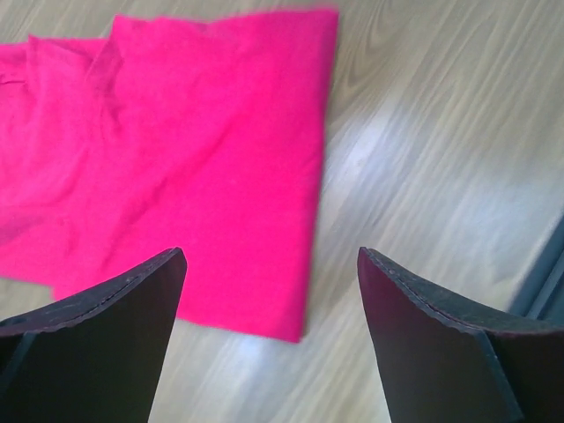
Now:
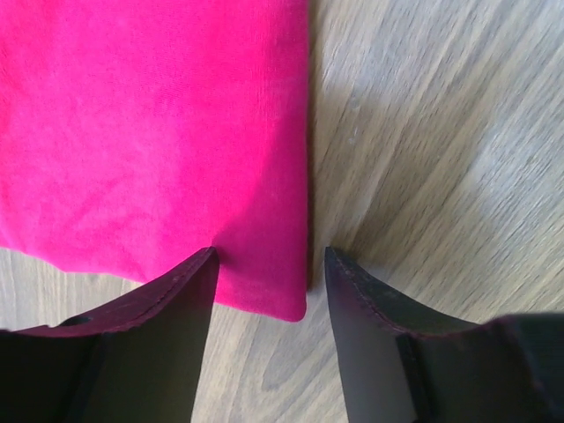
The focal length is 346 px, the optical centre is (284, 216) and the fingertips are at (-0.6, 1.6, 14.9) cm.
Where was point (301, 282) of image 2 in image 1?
[301, 313]
